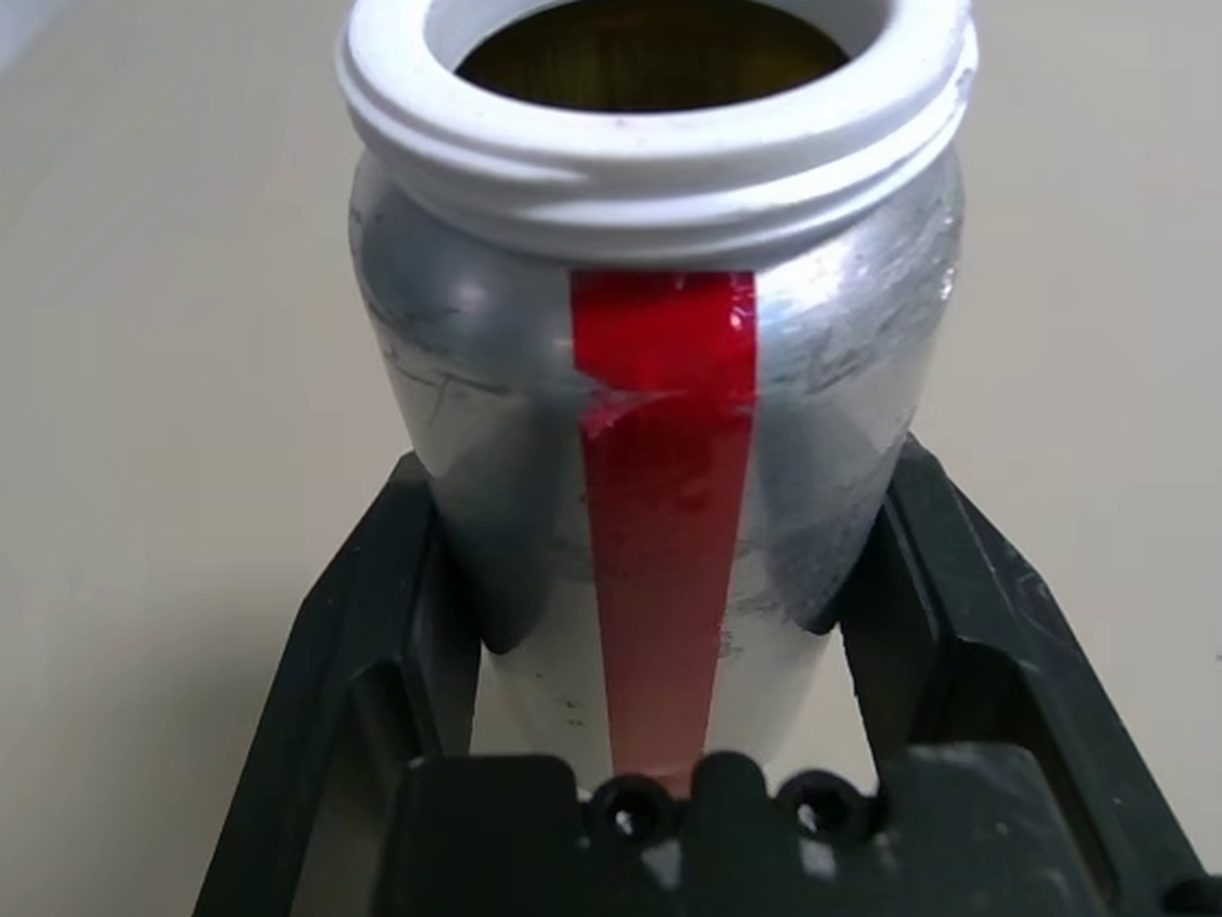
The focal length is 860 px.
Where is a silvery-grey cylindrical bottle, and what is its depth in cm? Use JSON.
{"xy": [687, 434], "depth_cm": 6.4}
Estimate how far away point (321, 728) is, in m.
0.07
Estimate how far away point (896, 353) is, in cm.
6.6
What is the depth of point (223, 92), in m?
0.50
